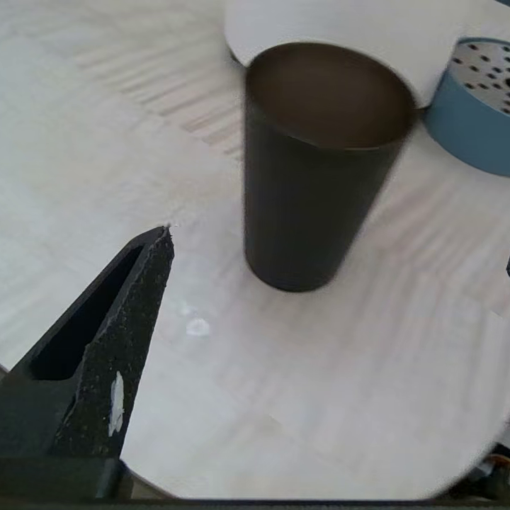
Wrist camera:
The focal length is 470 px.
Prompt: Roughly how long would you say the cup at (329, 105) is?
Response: about 12.6 centimetres

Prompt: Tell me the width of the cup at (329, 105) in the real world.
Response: about 6.6 centimetres

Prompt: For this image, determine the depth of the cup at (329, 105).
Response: about 23.6 centimetres

